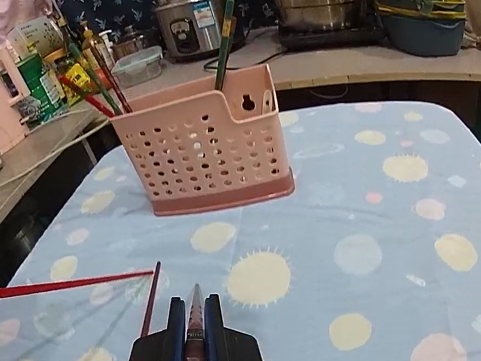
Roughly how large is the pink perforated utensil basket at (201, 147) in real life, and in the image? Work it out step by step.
Real size ≈ 18.0 cm
Opposite edges: (130, 159), (281, 128)
Apparent size = √((281 - 130)² + (159 - 128)²) = 154 px
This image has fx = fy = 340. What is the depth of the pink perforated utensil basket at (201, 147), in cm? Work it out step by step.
Depth = focal length · real size / apparent size = 340 · 18.0 / 154 = 39.7 cm
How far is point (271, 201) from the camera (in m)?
0.39
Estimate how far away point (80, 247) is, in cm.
44.8
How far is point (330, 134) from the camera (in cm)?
46.9
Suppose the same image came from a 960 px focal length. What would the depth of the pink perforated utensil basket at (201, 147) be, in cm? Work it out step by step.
Depth = focal length · real size / apparent size = 960 · 18.0 / 154 = 112.2 cm
